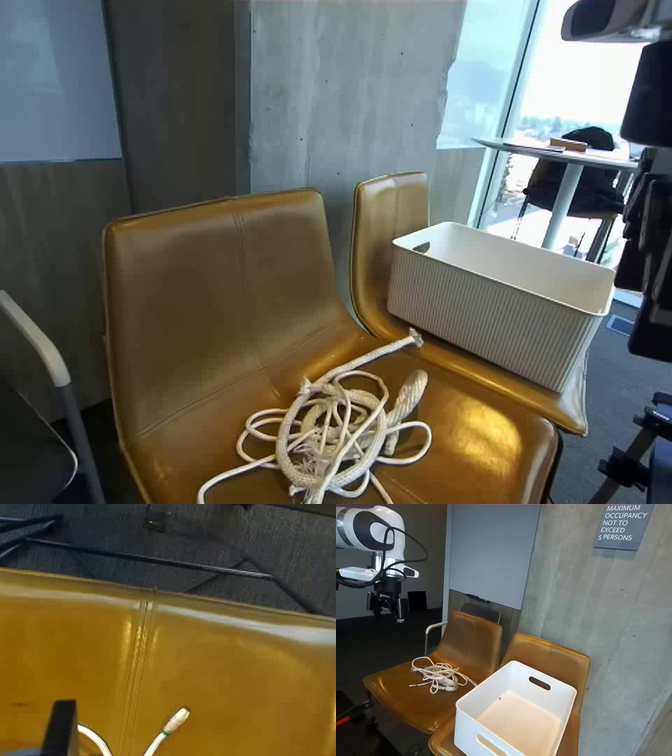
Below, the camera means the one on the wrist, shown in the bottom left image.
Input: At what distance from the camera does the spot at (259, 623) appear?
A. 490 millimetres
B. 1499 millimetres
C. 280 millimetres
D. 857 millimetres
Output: A.
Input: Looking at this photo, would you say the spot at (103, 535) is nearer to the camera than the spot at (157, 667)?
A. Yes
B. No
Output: B.
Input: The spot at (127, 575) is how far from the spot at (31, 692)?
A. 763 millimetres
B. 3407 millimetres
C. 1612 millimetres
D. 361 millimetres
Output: A.
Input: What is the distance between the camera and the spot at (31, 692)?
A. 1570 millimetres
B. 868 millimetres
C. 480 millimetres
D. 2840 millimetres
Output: C.
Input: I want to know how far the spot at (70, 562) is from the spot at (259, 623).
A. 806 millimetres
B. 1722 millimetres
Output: A.
